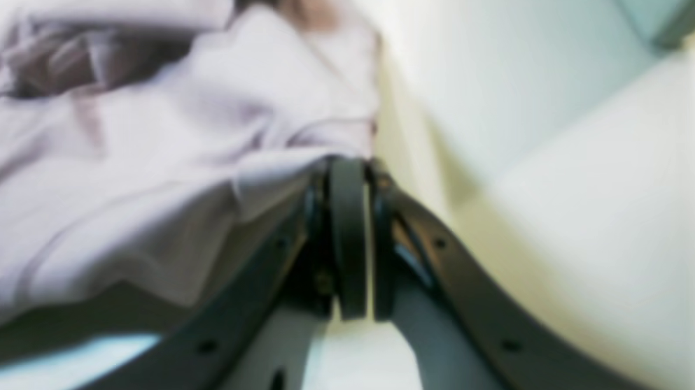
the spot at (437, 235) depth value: 8.4 centimetres
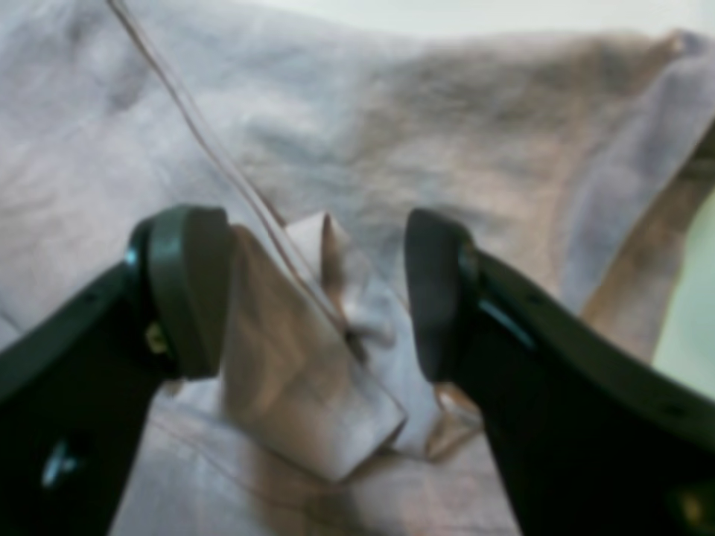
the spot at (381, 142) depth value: 10.8 centimetres
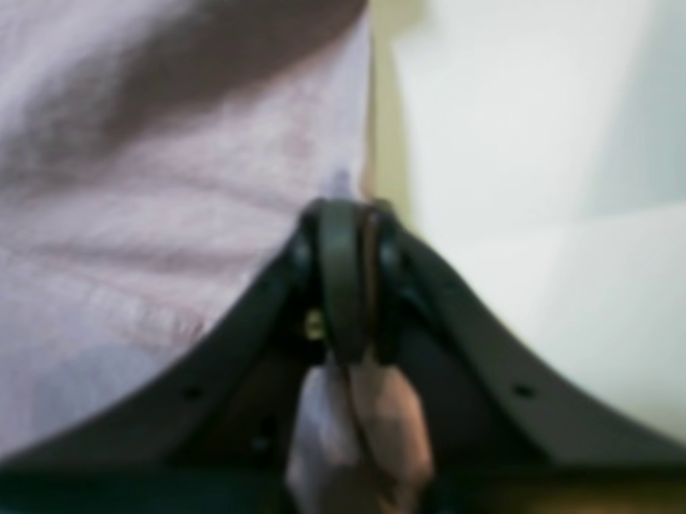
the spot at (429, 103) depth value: 11.6 centimetres
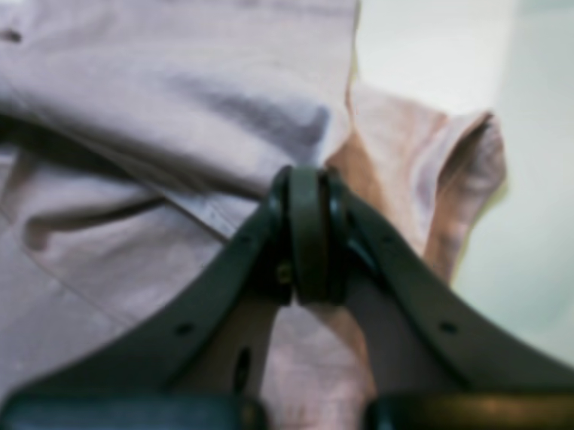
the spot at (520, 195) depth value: 16.3 centimetres
